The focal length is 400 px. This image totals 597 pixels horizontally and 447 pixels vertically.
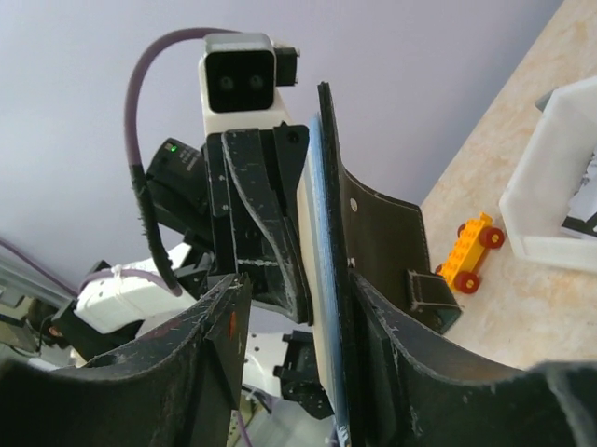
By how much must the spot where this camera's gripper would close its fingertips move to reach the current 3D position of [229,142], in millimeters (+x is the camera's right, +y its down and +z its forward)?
(-38, -67, 81)

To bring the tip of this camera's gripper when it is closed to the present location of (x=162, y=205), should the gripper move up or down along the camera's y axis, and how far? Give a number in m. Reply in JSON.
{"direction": "up", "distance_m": 0.036}

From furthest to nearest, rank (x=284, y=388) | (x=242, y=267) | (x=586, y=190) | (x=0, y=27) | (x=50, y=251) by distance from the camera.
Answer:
(x=50, y=251) → (x=0, y=27) → (x=284, y=388) → (x=586, y=190) → (x=242, y=267)

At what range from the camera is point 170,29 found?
661mm

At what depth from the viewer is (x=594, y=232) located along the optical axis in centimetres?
37.8

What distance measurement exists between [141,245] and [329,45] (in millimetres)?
499

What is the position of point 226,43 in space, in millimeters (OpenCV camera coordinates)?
(-41, -104, 232)

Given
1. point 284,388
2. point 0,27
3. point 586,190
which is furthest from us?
point 0,27

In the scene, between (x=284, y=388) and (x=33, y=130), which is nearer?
(x=284, y=388)

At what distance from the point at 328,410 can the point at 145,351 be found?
17.86 inches

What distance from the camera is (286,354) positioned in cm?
49.1

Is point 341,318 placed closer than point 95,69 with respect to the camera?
Yes

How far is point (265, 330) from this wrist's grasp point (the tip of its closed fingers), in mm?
702

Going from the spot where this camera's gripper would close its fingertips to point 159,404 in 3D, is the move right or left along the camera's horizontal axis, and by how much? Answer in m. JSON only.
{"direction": "left", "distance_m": 0.017}

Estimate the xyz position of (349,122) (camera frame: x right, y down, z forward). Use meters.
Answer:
(0.093, -0.184, 0.733)

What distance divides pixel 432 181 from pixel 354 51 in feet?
0.928

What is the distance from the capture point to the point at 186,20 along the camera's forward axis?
0.660 m

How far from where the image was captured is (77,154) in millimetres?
705

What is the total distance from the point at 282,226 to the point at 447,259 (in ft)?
1.260

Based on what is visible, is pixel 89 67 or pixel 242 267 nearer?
pixel 242 267

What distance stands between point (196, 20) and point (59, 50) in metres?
0.226

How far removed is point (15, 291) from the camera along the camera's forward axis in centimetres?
74.6

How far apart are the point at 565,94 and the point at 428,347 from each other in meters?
0.437

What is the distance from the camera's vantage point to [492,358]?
415 mm

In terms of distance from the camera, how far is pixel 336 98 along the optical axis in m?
0.719

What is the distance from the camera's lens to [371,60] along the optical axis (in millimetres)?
707

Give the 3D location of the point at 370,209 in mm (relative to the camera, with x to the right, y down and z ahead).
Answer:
(35, -6, 192)
